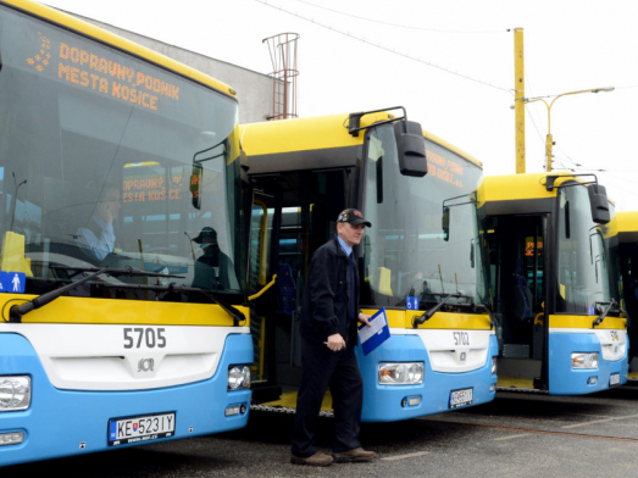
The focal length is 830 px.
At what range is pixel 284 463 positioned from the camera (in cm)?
670

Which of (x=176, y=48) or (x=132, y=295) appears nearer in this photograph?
(x=132, y=295)

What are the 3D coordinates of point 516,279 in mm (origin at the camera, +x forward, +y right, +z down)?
(10780, 2533, 525)

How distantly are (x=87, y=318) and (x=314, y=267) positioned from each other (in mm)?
2268

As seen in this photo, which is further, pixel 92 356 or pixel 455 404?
pixel 455 404

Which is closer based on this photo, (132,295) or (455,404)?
(132,295)

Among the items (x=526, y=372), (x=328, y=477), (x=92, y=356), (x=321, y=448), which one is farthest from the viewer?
(x=526, y=372)

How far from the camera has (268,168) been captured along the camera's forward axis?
808cm

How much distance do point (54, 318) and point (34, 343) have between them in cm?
18

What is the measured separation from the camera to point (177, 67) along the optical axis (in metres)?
5.92

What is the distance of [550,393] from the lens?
9.93 m

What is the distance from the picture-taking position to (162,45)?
25.2m

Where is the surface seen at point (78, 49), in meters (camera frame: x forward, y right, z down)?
(5.22, -1.51, -1.19)

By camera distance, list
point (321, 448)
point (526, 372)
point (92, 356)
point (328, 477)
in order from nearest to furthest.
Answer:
point (92, 356) < point (328, 477) < point (321, 448) < point (526, 372)

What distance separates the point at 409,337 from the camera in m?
7.23

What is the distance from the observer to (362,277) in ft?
23.5

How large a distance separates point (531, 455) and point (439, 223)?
225 cm

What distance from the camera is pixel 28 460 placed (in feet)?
14.9

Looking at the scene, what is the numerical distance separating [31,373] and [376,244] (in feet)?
11.3

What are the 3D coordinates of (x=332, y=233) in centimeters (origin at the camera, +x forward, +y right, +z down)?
(790, 13, -5)

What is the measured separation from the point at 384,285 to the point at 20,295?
351 centimetres

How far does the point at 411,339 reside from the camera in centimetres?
724

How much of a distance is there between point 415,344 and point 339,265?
3.65 feet
